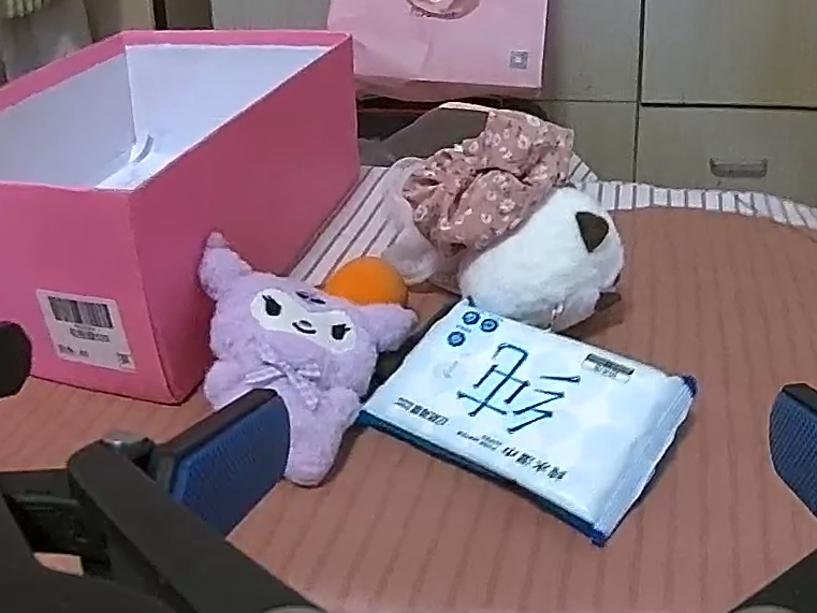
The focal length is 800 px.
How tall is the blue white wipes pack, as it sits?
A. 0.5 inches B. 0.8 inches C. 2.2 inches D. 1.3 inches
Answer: D
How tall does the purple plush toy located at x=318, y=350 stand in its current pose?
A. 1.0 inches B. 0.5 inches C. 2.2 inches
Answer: C
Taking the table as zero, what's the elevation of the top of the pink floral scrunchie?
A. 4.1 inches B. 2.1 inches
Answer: A
